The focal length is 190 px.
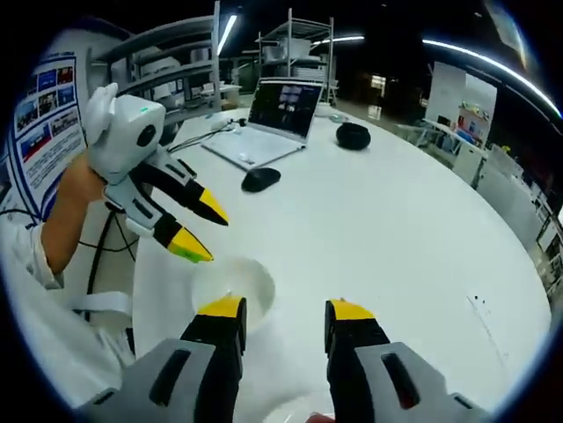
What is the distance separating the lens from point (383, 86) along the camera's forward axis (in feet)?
12.780

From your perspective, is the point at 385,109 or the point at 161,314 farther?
the point at 385,109

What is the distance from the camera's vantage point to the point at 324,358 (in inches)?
7.04

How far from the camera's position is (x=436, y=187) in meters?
0.492

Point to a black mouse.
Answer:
(261, 180)

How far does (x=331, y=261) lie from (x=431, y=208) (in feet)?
1.191

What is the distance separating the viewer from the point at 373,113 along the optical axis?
405.6cm

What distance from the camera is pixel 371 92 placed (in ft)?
13.729

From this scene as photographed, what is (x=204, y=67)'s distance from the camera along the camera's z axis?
55.80 inches

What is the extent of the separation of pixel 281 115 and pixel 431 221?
62.3 centimetres

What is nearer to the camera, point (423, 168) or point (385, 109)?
point (423, 168)

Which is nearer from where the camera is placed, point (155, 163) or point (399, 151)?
point (155, 163)

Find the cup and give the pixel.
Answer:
[233, 286]

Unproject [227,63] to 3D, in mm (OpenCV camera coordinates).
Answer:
(-1788, -4652, 4173)

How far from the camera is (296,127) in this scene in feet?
2.012

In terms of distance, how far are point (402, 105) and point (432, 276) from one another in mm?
5780

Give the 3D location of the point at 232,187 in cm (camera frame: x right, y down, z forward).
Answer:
(-13.0, -6.3, 44.8)

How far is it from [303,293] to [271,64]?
10.884ft

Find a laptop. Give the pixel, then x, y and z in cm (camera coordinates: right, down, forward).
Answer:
[272,119], at (-5.0, -37.2, 67.5)

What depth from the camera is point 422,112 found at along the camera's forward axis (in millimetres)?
3603
